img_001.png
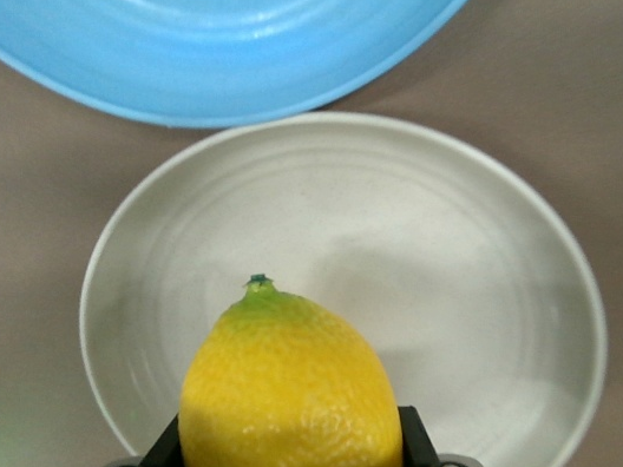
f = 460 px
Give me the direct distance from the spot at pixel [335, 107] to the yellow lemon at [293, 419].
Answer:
4.4 in
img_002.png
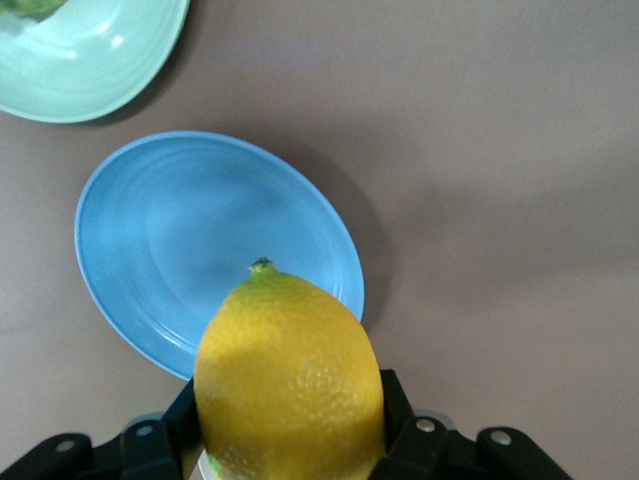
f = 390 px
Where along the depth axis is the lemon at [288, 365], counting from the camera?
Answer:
4.4 in
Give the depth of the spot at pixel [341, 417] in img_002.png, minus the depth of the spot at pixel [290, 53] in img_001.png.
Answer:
-2.2 in
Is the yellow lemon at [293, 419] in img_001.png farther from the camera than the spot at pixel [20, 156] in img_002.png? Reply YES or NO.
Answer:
NO
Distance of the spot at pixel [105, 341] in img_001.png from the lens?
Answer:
8.6 in
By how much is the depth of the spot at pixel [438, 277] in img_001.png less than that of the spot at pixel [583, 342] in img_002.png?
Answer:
2.1 in
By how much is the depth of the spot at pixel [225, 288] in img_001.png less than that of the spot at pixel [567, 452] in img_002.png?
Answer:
3.1 in
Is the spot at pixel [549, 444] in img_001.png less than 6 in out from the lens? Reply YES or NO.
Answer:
NO
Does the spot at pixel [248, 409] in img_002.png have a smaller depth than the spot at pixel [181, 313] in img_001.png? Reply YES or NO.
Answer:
YES
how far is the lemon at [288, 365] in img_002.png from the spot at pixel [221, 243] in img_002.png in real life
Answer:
6.9 in
